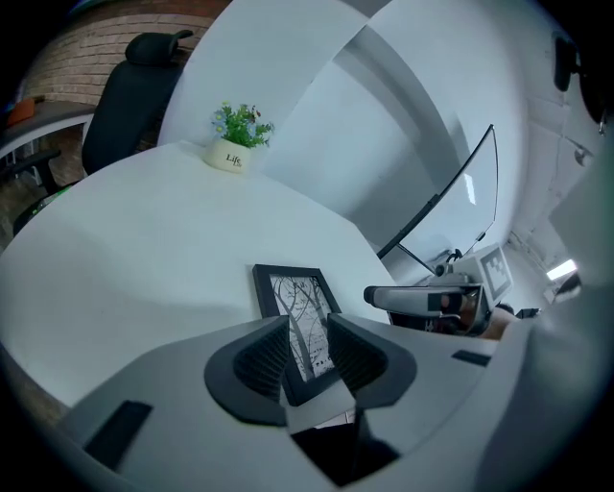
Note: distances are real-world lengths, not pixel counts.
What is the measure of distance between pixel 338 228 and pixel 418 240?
1.936 feet

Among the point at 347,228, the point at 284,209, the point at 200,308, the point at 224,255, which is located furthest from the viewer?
the point at 347,228

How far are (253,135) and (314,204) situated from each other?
1.090ft

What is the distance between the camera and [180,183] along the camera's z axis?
20.0 centimetres

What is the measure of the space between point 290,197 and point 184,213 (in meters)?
0.335

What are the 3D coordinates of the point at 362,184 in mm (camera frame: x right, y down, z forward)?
(307, -343, 769)

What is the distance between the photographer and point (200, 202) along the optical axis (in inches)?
7.90

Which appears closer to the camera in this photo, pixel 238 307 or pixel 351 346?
pixel 351 346

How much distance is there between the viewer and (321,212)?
53.2 cm

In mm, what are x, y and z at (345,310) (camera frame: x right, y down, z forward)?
(61, 108, 221)

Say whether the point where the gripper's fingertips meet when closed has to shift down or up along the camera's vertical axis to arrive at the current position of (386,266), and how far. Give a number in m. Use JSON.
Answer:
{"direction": "down", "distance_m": 0.173}

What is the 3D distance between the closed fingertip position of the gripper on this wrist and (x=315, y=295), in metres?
0.089

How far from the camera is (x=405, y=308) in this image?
0.126 metres

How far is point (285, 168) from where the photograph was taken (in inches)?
25.29

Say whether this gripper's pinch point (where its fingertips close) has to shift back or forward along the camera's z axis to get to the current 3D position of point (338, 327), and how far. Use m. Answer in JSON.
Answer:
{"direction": "back", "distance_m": 0.020}

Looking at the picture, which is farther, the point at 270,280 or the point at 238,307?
the point at 270,280

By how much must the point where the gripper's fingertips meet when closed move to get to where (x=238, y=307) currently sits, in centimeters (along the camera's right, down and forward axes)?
(-7.9, 1.0, 2.3)

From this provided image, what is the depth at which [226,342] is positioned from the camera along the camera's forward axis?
0.207 feet

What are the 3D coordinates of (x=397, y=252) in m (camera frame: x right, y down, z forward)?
(0.855, 0.072, 1.264)

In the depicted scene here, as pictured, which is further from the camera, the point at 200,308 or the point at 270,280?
the point at 270,280

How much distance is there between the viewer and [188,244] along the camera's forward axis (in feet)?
0.469

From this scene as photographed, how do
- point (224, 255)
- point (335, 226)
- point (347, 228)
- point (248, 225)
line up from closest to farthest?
point (224, 255) → point (248, 225) → point (335, 226) → point (347, 228)

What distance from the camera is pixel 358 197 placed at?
0.818 m

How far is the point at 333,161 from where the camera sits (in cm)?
65.9

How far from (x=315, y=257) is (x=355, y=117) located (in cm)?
69.3

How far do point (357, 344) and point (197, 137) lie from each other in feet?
2.088

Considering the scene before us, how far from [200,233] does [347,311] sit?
24.8 cm
